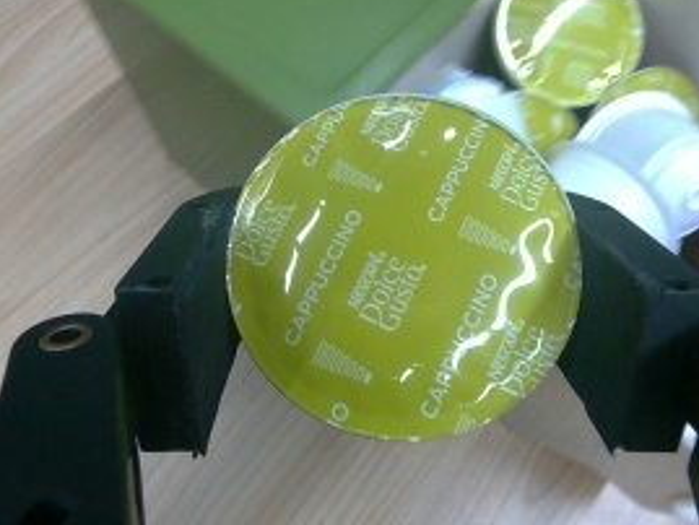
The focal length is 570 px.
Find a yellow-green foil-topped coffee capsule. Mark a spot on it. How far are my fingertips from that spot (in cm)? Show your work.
Where the fingertips would meet: pixel (386, 251), depth: about 11.4 cm
Yellow-green foil-topped coffee capsule: pixel (404, 266), depth: about 7.3 cm
Forward = object depth - fingertip depth = 7.3 - 11.4 = -4.1 cm
Right of the fingertips: about -0.1 cm
Down from the fingertips: about -0.1 cm
Distance = sqrt(forward^2 + right^2 + down^2) = sqrt((-4.1)^2 + (-0.1)^2 + (-0.1)^2) = 4.1 cm
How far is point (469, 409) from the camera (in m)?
0.070
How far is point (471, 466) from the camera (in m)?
0.225
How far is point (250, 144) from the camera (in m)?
0.179
